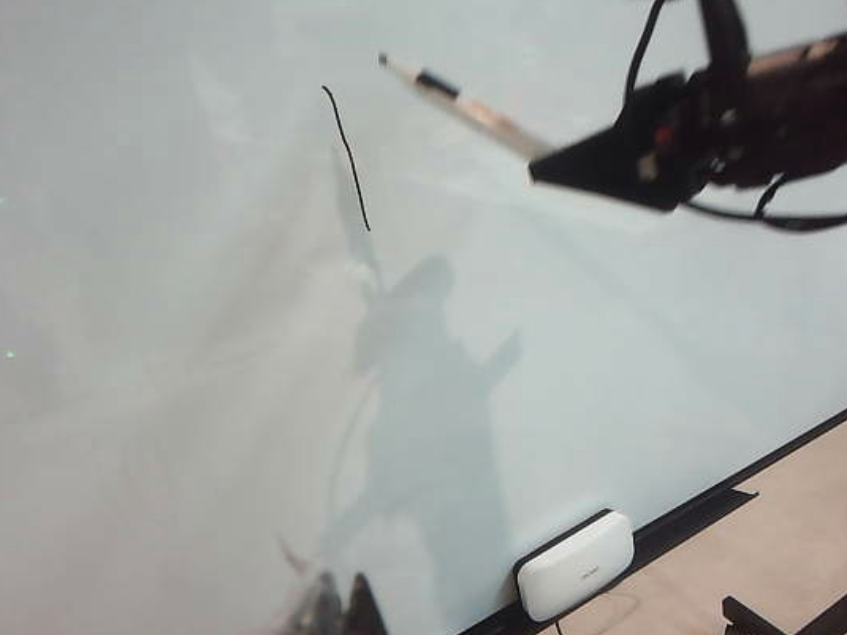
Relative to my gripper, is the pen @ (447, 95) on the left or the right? right
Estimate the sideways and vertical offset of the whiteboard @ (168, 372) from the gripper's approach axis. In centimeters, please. left: 15.5, down: 18.9
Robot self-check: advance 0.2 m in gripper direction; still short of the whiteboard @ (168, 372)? yes
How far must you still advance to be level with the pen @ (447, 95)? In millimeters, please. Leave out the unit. 351
